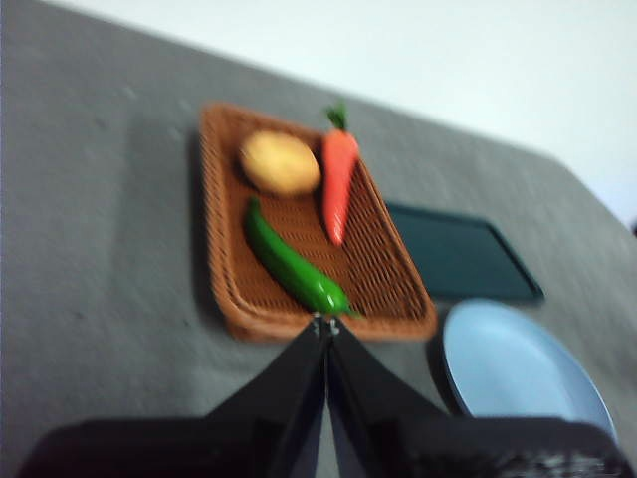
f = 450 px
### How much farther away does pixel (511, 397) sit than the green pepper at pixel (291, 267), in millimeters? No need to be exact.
Roughly 63 millimeters farther from the camera.

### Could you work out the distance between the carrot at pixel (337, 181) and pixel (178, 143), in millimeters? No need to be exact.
175 millimeters or so.

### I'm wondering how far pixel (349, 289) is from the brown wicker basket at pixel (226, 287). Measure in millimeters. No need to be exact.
Estimated: 159 millimeters.

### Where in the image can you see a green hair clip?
I can't find the green hair clip in this picture.

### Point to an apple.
I can't tell, because I don't see any apple.

